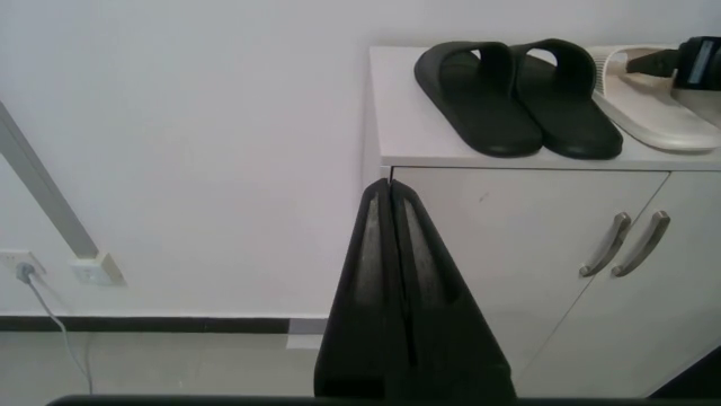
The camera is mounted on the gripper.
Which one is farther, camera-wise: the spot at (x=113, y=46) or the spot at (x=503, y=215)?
spot at (x=113, y=46)
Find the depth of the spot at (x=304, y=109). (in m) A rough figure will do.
0.63
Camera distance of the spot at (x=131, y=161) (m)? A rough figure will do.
0.68
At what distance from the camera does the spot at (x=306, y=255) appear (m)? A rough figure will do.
0.86
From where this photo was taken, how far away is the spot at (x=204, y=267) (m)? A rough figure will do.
0.88
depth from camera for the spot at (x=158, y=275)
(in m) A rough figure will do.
0.89
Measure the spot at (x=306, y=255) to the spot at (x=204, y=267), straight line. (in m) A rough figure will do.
0.25
